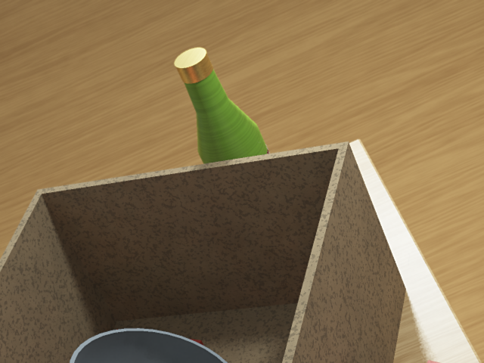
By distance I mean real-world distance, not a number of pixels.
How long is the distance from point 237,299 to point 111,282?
123 millimetres

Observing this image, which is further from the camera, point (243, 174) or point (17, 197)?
point (17, 197)

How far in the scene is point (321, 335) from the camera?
0.868 metres

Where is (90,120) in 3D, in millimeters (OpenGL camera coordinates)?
(-435, 175, -3471)

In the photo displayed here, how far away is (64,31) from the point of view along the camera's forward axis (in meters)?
4.005

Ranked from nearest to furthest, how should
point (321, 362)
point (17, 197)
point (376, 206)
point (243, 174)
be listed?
1. point (321, 362)
2. point (243, 174)
3. point (376, 206)
4. point (17, 197)

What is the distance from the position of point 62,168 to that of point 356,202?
2411mm

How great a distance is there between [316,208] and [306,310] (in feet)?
0.643

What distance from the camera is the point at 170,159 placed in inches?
124.16

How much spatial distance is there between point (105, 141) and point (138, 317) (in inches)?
86.85

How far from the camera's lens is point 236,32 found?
11.695ft

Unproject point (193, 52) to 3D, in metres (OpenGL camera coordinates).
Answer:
(-0.043, 0.114, -1.066)

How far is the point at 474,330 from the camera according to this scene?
7.540ft

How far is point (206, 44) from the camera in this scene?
3574mm

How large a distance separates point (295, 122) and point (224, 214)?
2031 mm

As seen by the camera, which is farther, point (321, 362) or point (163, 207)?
point (163, 207)

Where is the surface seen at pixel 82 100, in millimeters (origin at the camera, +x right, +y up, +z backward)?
(-471, 241, -3584)

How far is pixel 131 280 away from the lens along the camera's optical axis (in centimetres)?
114.4

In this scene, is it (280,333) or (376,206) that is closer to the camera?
(280,333)

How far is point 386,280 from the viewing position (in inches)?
40.44

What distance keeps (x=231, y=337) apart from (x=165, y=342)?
220 mm

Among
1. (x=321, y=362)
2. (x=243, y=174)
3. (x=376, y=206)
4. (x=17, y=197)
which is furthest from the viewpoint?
(x=17, y=197)

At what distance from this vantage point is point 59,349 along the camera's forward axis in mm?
1087
